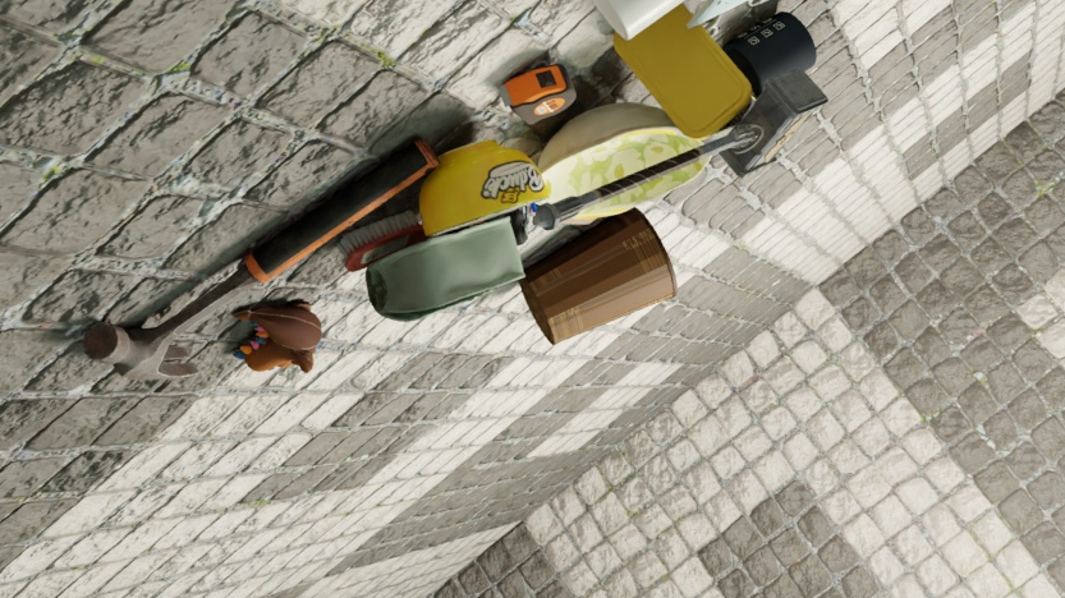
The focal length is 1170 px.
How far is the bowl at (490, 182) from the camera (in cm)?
106.5
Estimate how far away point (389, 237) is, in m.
1.115
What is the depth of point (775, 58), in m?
1.268
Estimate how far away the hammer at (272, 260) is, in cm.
100.9
